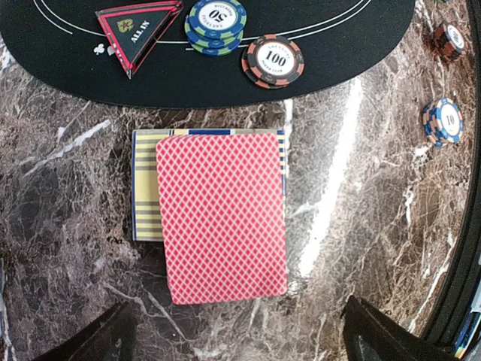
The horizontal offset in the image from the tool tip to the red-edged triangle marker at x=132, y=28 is 7.6 cm left.
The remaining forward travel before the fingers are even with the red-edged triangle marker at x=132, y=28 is 12.3 cm.
